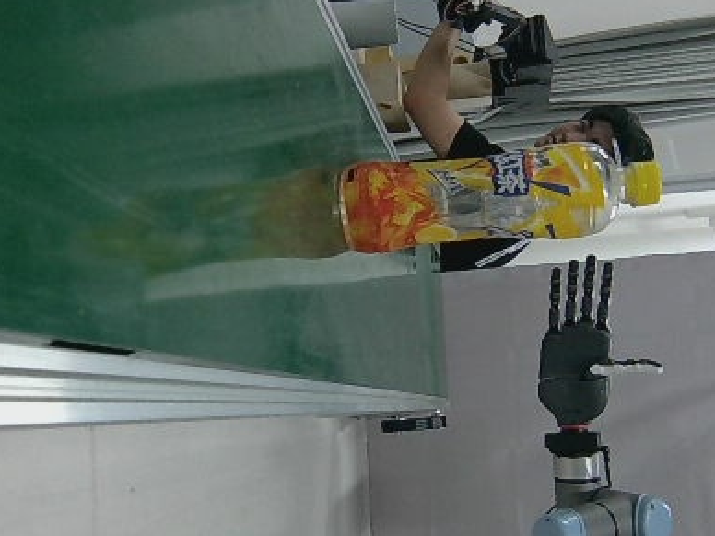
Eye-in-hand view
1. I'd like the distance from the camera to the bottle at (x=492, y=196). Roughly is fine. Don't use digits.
Twenty-three inches.
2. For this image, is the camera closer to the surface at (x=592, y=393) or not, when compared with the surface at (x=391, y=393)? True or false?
False.
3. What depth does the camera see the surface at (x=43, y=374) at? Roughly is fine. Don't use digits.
Eight inches.
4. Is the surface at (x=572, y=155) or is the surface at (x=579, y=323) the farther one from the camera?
The surface at (x=579, y=323).
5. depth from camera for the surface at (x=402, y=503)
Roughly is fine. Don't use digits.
Sixty-eight inches.
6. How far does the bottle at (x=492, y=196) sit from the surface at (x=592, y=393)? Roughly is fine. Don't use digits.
Thirty-two inches.
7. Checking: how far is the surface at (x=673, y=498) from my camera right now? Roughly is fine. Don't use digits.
Sixty-four inches.
